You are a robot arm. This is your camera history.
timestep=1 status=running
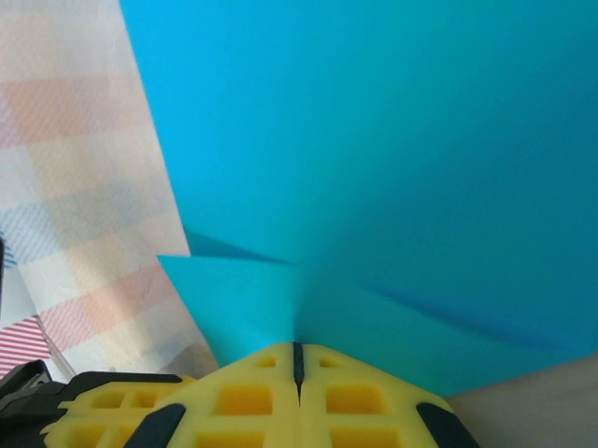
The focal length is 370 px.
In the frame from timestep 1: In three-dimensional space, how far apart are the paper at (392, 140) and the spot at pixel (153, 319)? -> 15.0 cm.
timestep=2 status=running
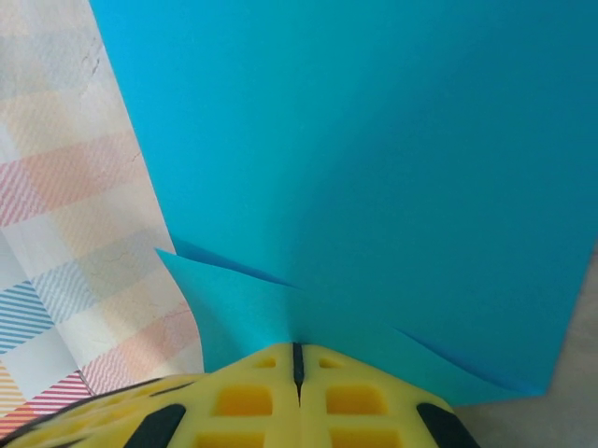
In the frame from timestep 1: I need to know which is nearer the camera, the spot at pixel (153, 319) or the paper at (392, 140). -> The paper at (392, 140).
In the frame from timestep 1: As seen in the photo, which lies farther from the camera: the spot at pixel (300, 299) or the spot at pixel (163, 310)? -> The spot at pixel (163, 310).
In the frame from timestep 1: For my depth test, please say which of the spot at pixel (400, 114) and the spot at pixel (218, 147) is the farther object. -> The spot at pixel (218, 147).
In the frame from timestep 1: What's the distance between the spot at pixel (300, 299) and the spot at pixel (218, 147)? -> 3.9 cm.
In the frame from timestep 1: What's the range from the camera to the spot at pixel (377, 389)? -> 6.8 cm.
